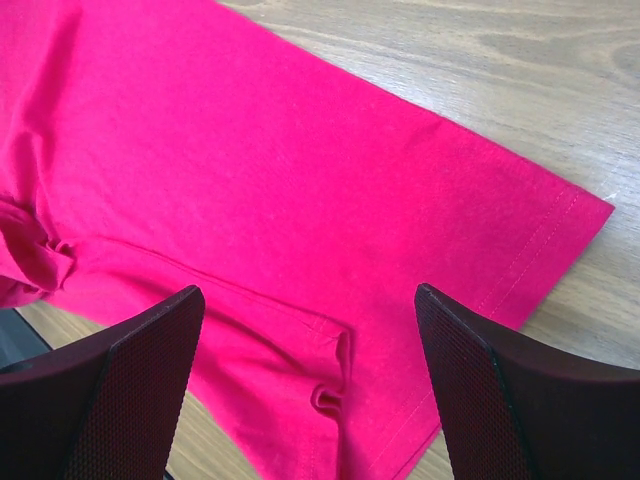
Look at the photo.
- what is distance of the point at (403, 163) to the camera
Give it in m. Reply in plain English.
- The depth is 0.217 m.
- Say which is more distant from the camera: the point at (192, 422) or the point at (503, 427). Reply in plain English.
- Farther: the point at (192, 422)
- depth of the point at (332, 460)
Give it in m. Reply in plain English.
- I'd estimate 0.238 m.
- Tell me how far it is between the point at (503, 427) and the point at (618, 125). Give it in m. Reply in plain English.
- About 0.156 m apart.
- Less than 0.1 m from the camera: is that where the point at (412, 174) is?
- nope
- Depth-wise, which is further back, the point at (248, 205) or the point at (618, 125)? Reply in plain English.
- The point at (248, 205).
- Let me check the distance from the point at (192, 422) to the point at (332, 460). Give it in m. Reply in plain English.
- Close to 0.150 m.
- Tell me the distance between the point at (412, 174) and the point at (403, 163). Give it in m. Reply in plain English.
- They're about 0.008 m apart.
